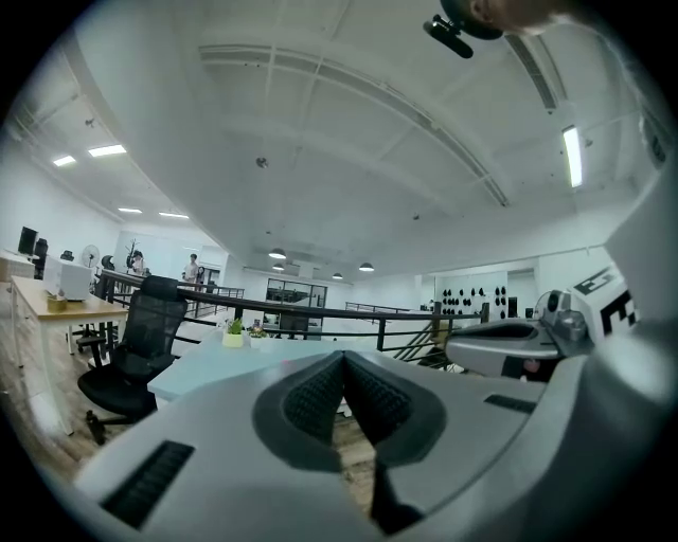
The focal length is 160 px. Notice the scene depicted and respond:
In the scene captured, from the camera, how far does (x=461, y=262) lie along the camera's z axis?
3.315 meters

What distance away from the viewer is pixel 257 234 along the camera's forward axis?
5518 mm

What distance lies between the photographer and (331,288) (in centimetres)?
863.7

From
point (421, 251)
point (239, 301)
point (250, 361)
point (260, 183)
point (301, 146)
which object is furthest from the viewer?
point (421, 251)

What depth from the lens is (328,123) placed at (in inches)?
74.92

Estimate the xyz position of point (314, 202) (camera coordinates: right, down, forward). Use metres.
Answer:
(-0.645, -1.783, 3.887)

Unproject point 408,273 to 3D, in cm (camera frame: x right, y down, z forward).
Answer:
(222.6, 6.1, 488.9)

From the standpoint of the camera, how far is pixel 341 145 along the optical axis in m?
2.292

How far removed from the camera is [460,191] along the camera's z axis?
2729 mm

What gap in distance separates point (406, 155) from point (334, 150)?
126.1cm

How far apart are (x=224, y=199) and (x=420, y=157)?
158.00 inches

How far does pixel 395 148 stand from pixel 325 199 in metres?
2.020

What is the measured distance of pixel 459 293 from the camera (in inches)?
192.84

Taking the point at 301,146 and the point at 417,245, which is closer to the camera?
the point at 301,146

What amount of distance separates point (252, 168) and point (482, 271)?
271.09 inches

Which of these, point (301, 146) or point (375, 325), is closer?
point (301, 146)

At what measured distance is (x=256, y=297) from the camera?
715.7 cm

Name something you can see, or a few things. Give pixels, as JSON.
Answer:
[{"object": "wooden desk", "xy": [93, 310]}, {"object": "dark railing", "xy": [318, 308]}]
